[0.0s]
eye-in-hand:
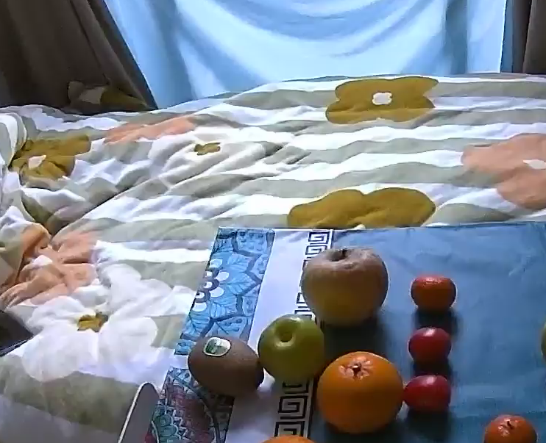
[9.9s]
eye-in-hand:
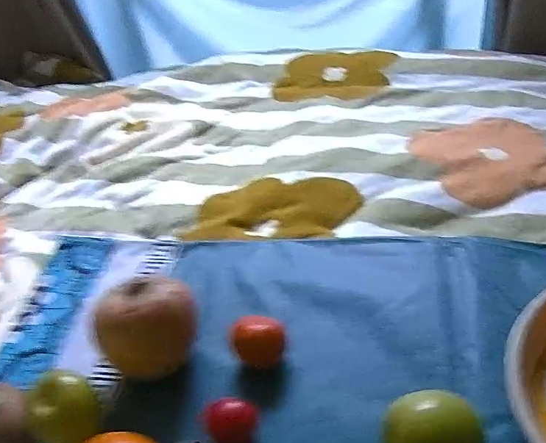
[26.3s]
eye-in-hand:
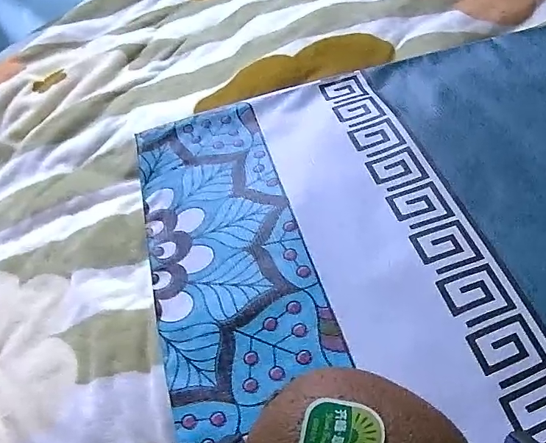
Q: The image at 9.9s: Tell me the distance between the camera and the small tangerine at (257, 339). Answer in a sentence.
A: The estimated depth of the small tangerine at (257, 339) from the camera is 339 millimeters.
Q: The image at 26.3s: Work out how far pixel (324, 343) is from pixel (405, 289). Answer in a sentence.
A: Pixel (405, 289) lies at a distance from pixel (324, 343) of about 36 millimeters.
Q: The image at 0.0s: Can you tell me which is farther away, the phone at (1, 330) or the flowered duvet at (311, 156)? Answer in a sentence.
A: Of the phone at (1, 330) and the flowered duvet at (311, 156), the one with the larger depth is the flowered duvet.
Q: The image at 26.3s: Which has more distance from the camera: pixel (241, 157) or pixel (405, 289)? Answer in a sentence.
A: Between pixel (405, 289) and pixel (241, 157), the one lying at greater depth is pixel (241, 157).
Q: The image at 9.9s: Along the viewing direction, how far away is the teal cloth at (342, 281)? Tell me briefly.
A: The teal cloth at (342, 281) sits 408 millimeters from the camera.
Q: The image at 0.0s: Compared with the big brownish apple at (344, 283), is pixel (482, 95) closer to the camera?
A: No.
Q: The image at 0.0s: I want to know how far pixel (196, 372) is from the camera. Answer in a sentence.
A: From where the picture was taken, pixel (196, 372) is about 418 millimeters away.
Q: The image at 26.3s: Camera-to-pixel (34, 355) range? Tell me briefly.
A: Pixel (34, 355) is at a depth of 480 millimeters.
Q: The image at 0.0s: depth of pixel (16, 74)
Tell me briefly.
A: The camera sees pixel (16, 74) at a depth of 1701 millimeters.
